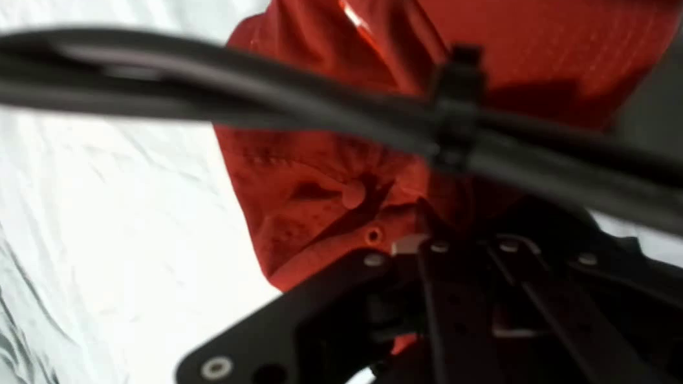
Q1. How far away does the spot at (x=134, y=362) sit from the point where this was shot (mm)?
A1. 687 mm.

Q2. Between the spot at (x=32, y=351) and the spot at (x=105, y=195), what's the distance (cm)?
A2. 82.4 cm.

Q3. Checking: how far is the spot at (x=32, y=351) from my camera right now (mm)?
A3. 1096 mm.

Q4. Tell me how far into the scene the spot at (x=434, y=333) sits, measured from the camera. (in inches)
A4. 3.5 in.

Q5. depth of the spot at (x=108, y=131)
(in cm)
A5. 43.1 cm.

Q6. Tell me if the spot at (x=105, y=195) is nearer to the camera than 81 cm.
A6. Yes.

